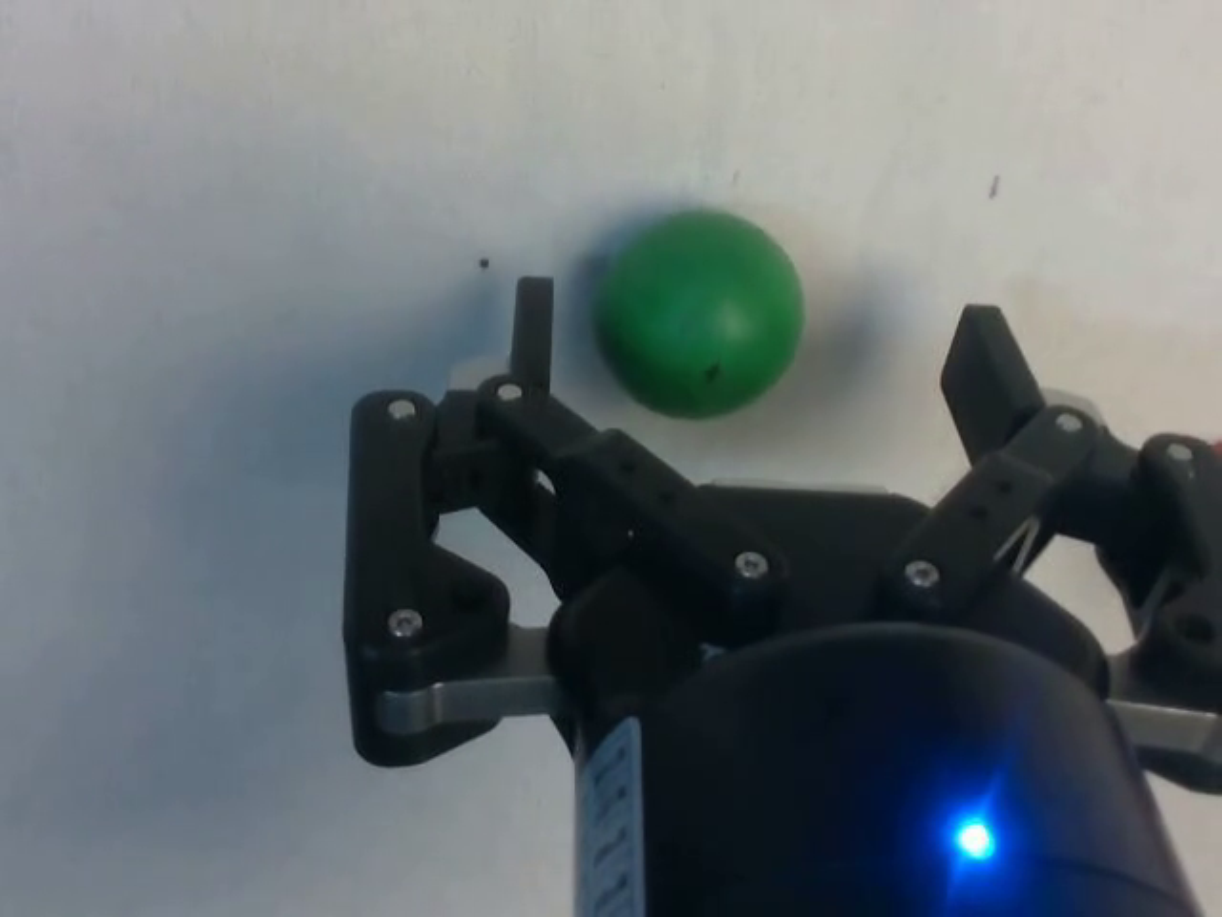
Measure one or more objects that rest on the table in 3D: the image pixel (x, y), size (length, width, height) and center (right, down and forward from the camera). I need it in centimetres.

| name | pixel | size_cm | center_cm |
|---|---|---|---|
| green ball | [701, 314] | [4.1, 3.3, 4.2] | [1.7, -3.4, 24.5] |

